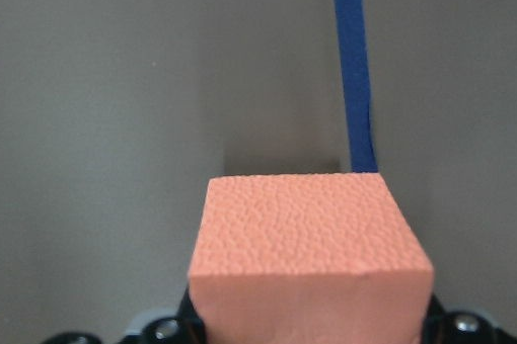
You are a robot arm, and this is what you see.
How far apart are the jaw tips and the orange block? Tell me briefly. The orange block is located 0.051m from the end effector's fingertips.
